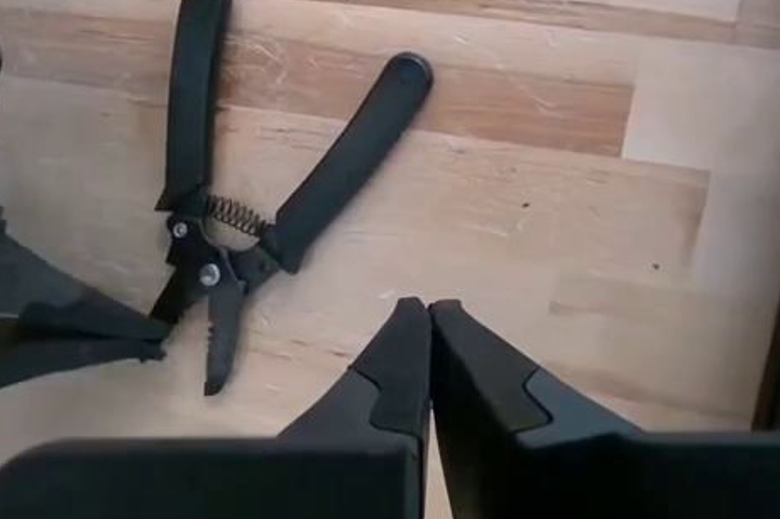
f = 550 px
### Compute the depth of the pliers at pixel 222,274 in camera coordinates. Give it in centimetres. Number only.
21.9

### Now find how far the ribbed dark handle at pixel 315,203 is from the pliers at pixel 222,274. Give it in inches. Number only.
1.9

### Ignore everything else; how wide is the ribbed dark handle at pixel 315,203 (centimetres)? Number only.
1.9

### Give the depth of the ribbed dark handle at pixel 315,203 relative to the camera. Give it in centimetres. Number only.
21.2

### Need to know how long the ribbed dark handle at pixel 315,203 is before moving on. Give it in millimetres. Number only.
94

